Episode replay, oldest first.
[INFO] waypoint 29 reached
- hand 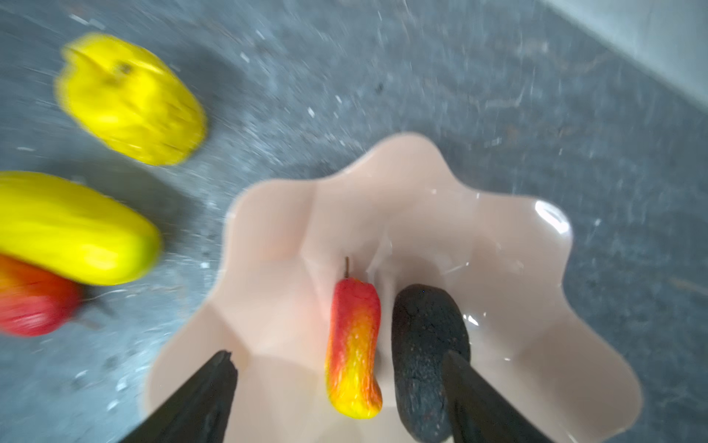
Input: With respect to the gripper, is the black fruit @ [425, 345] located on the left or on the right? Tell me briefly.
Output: Going by the photo, right.
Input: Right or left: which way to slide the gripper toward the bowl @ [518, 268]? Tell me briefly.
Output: Confirmed: right.
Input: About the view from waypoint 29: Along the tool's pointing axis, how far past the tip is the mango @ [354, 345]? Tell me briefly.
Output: Looks like 40 millimetres.
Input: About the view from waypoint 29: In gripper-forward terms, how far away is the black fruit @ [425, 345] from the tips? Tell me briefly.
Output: About 37 millimetres, forward only.
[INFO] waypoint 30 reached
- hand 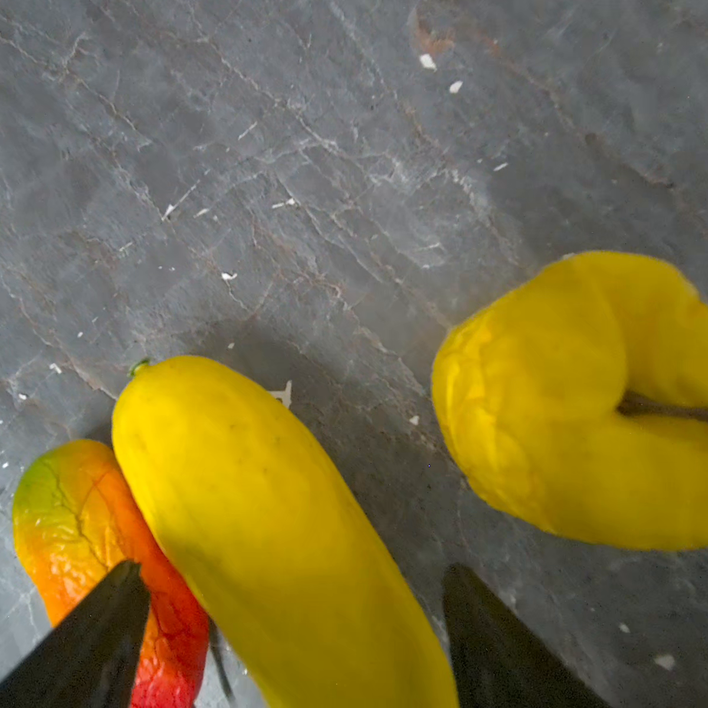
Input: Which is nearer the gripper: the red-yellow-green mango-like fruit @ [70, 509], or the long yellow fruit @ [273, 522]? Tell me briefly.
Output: The long yellow fruit sits closer.
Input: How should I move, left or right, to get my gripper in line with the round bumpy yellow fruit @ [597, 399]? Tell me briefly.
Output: It's right for the round bumpy yellow fruit @ [597, 399].
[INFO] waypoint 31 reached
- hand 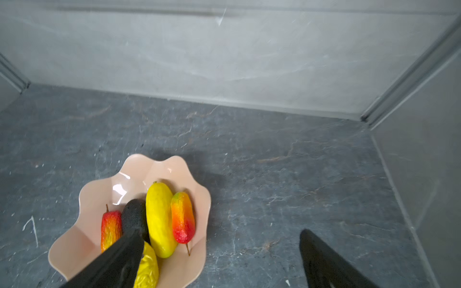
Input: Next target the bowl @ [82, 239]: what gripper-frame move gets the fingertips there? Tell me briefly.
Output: 242 millimetres left, 178 millimetres down and 119 millimetres forward to reach the bowl @ [82, 239].
